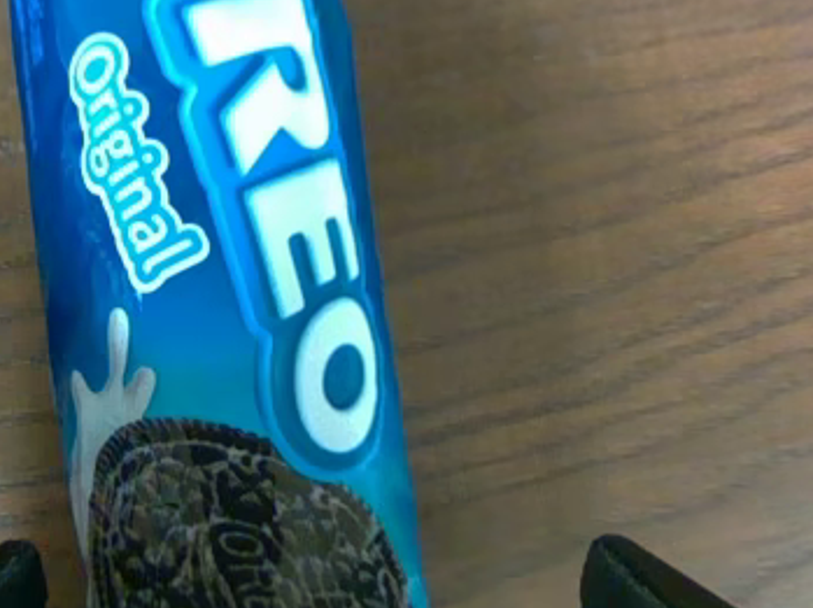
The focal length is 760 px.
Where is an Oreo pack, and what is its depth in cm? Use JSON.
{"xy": [224, 380], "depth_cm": 8.1}
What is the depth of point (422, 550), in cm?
12.4
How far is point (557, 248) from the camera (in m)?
0.134
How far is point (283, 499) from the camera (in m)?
0.080
